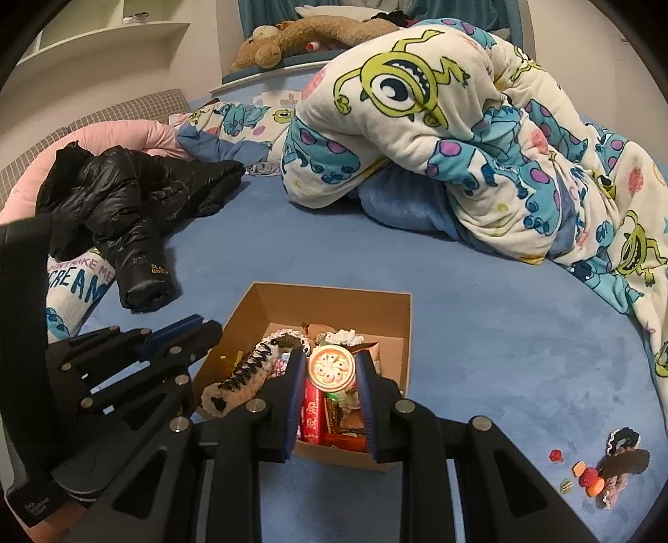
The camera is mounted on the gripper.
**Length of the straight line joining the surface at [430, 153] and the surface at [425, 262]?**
19.6 cm

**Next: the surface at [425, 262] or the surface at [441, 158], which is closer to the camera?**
the surface at [441, 158]

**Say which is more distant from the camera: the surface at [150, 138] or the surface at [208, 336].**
the surface at [150, 138]

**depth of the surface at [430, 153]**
35.3 cm

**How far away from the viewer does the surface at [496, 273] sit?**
39.8 cm

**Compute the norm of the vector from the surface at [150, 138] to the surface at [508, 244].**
125.7 cm

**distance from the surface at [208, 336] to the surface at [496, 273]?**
46.0 cm

